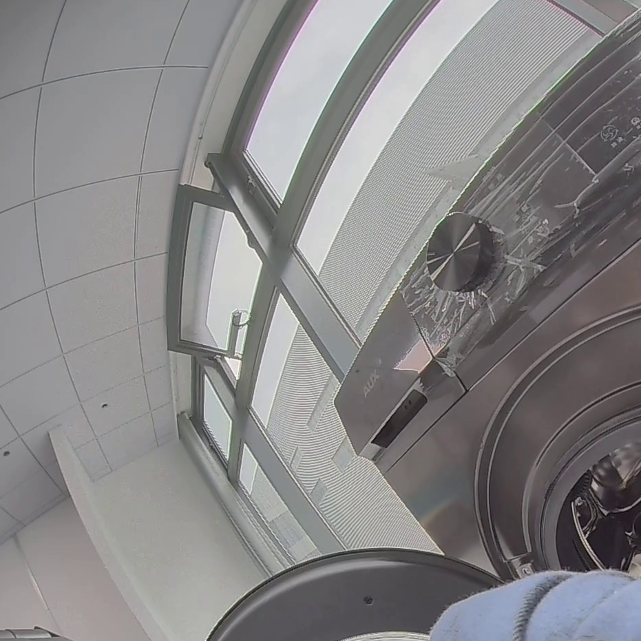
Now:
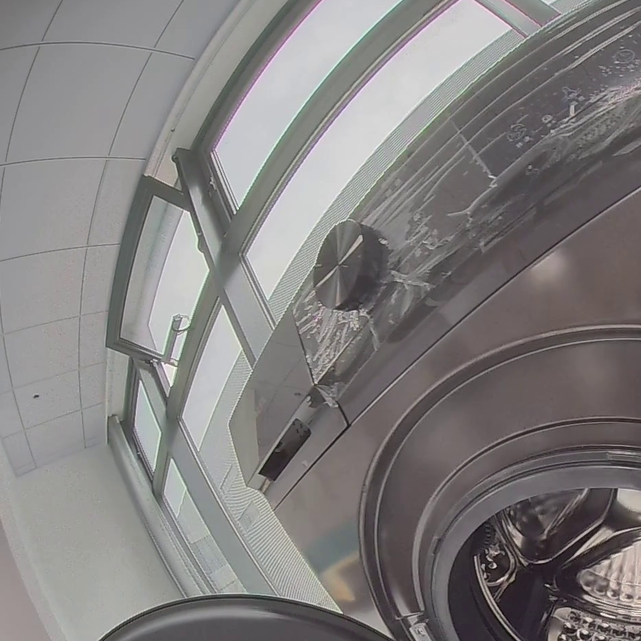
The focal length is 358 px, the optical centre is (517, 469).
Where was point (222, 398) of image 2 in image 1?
[290, 383]
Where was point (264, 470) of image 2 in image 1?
[376, 439]
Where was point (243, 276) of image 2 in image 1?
[297, 265]
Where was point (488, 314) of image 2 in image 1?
[595, 289]
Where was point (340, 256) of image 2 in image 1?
[454, 245]
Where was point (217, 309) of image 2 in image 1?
[275, 299]
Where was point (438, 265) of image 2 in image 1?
[549, 249]
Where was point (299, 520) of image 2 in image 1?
[410, 480]
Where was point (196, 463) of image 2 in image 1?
[269, 446]
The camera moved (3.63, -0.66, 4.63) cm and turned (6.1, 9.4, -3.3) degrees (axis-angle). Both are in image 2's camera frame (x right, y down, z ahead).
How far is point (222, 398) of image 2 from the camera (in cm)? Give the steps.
Match in image 1: (290, 383)
Lens distortion: too large to triangulate
Estimated depth ≈ 156.6 cm
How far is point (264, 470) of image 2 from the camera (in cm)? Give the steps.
Match in image 1: (376, 439)
Lens distortion: too large to triangulate
Estimated depth ≈ 32.5 cm
